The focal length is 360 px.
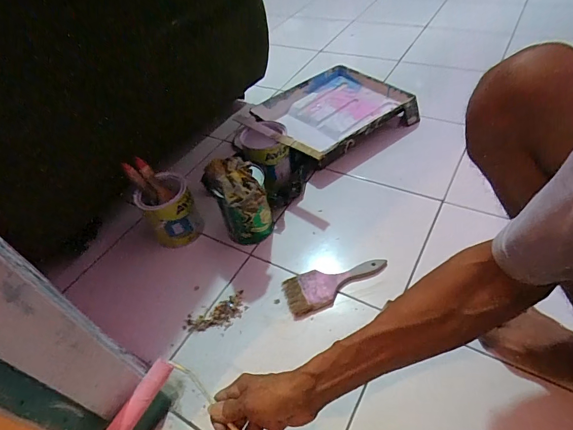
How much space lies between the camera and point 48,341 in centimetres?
34.6

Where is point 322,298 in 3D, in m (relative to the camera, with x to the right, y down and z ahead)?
(0.063, 0.146, 0.634)

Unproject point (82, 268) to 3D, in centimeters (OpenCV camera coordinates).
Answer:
(-44.9, 11.8, 79.4)

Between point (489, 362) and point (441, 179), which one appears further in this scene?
point (441, 179)

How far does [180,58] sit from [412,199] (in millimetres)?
674

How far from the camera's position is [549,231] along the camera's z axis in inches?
11.24

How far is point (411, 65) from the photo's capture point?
1.254 metres

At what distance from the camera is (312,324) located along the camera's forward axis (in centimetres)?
61.7

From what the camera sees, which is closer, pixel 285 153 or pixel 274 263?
pixel 274 263

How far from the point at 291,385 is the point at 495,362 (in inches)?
13.25

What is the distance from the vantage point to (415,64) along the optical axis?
1261mm

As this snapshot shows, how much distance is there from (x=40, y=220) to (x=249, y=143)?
0.453 m

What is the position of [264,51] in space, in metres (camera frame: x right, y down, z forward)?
(-0.065, -0.474, 1.049)

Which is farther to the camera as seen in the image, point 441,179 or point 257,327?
point 441,179

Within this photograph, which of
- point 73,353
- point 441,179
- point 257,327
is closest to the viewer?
point 73,353

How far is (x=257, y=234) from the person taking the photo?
73.3 centimetres

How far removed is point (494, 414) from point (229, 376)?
391 mm

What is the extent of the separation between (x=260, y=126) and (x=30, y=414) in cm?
64.4

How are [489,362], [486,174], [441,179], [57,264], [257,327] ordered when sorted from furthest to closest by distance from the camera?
[441,179], [57,264], [257,327], [489,362], [486,174]

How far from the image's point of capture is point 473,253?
371mm

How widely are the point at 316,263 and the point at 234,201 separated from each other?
20.3 cm

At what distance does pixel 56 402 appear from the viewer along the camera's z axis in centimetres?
38.0

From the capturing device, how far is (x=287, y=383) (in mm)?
404
